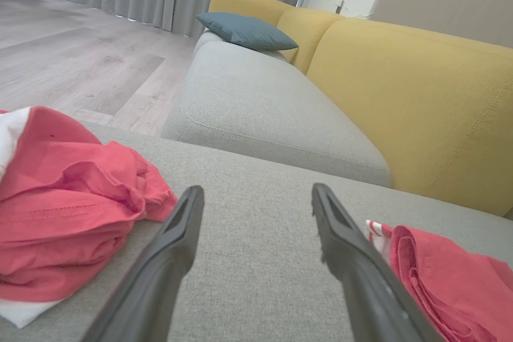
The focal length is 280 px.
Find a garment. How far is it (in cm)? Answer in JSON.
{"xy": [15, 232], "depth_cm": 14.8}
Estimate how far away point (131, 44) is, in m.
2.20
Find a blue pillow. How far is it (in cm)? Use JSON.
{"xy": [242, 30], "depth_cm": 150.7}
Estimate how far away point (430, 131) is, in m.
0.66
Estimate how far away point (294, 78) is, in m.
1.11
